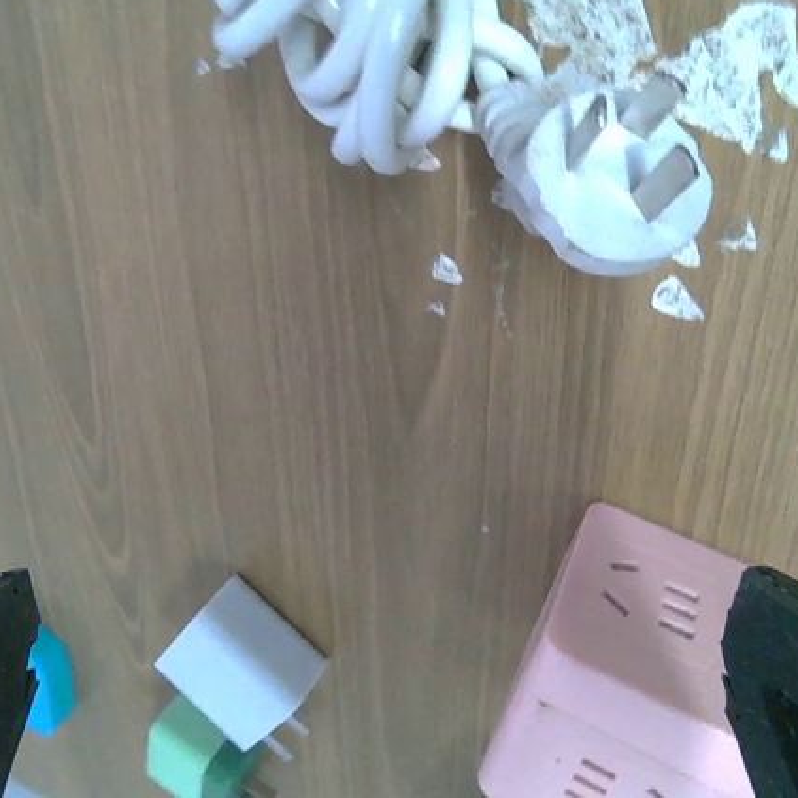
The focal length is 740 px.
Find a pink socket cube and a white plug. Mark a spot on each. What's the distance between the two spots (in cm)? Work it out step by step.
Pink socket cube: at (642, 685), depth ≈ 15.5 cm
White plug: at (600, 180), depth ≈ 13.0 cm
Offset across the image ≈ 10.2 cm
Depth offset = 15.5 - 13.0 = 2.5 cm
Distance = √(offset across the image² + depth offset²) = √(10.2² + 2.5²) = 10.5 cm
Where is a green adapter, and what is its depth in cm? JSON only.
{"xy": [189, 753], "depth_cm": 31.5}
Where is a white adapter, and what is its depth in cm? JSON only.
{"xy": [242, 663], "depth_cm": 26.9}
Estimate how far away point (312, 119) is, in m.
0.201
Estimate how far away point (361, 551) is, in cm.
25.7
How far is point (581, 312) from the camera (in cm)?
18.9
